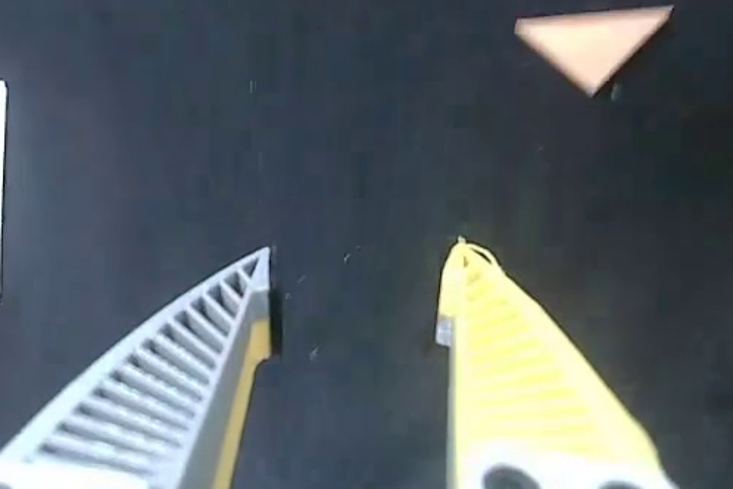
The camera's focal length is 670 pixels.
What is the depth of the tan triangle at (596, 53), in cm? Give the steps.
Real span ≈ 2.8 cm
Opposite edges: (593, 11), (600, 92)
Span in pixels = √((600 − 593)² + (92 − 11)²) = 81 px
Distance from the camera = focal length × real span ÷ span in pixels = 670 × 2.8 ÷ 81 = 23.2 cm
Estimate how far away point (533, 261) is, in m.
0.242
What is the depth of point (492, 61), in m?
0.246
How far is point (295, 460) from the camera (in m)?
0.266
